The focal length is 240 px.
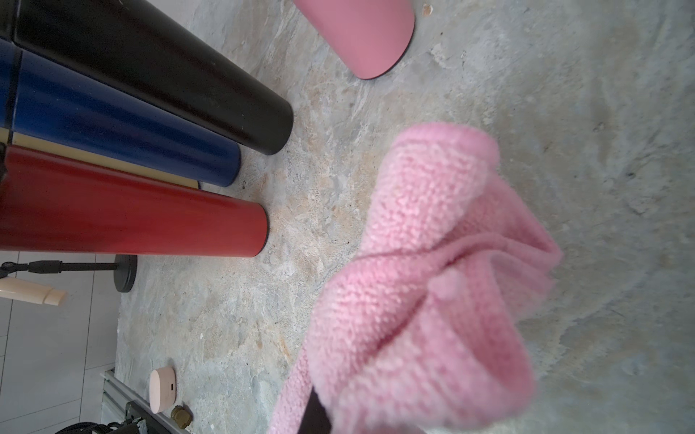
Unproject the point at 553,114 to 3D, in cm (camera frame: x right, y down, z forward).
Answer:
(13.1, -6.6, 14.7)

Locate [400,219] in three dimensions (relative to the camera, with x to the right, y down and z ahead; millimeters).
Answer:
(17, -3, 65)

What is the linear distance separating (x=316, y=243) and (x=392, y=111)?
0.135 metres

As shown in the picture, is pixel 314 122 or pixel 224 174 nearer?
pixel 314 122

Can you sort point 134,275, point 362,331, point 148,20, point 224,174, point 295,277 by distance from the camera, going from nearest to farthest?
point 362,331 < point 148,20 < point 295,277 < point 224,174 < point 134,275

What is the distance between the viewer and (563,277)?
0.137 metres

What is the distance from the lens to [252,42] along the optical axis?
0.364 metres

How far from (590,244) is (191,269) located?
0.481 metres

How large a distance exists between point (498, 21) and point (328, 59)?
0.528ft

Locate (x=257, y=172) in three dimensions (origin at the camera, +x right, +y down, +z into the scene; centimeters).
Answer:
(-10.6, -7.2, 32.5)

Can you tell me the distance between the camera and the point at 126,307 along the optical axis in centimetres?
60.5

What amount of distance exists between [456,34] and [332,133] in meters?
0.125

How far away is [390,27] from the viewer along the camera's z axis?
0.616 feet

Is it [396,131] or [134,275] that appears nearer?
[396,131]

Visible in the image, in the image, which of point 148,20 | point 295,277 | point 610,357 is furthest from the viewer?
point 295,277

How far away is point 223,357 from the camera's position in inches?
13.04

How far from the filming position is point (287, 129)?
285mm

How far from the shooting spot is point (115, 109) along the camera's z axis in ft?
0.789

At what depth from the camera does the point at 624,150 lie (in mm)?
128

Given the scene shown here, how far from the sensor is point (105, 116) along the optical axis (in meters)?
0.236

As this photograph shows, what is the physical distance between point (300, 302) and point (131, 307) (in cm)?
57.3

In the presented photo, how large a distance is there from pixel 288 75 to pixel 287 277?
233 millimetres

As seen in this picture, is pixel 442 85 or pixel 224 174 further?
pixel 224 174
